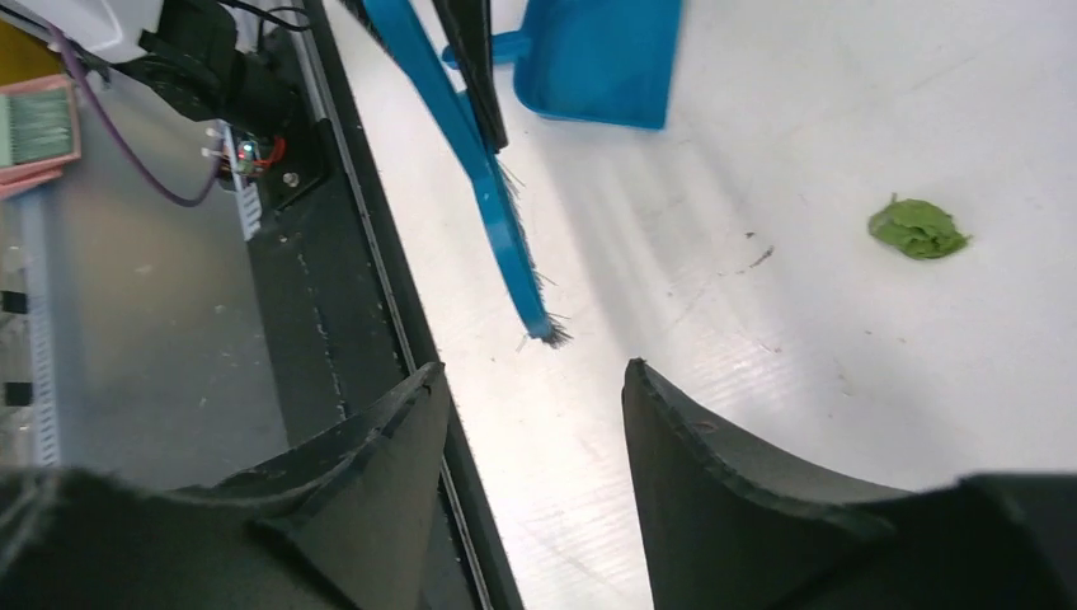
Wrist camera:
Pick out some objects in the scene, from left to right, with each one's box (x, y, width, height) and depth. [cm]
1. blue dustpan: [493, 0, 189, 130]; 39.4 cm
2. crumpled green paper: [869, 194, 100, 65]; 27.5 cm

